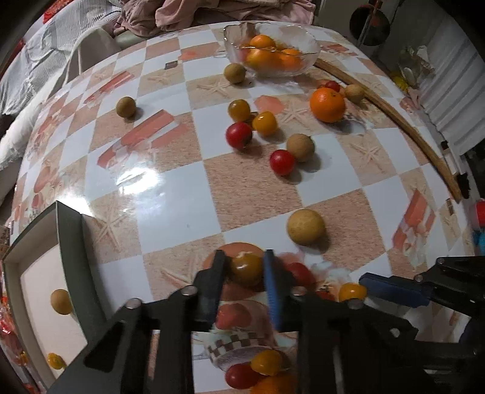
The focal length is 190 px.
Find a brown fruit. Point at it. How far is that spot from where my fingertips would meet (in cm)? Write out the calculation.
Where the fingertips would meet: pixel (244, 255), depth ~ 13.1 cm
Brown fruit: pixel (300, 145), depth ~ 13.5 cm
Ahead = object depth - fingertip depth = 13.5 - 13.1 = 0.4 cm
Right of the fingertips ~ 4.4 cm
Down from the fingertips ~ -8.2 cm
Total distance = sqrt(ahead**2 + right**2 + down**2) = sqrt(0.4**2 + 4.4**2 + (-8.2)**2) = 9.3 cm
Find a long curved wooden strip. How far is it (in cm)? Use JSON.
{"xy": [382, 104], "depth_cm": 17.5}
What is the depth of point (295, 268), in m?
0.115
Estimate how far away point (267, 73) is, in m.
0.175
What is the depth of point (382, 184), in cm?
15.0
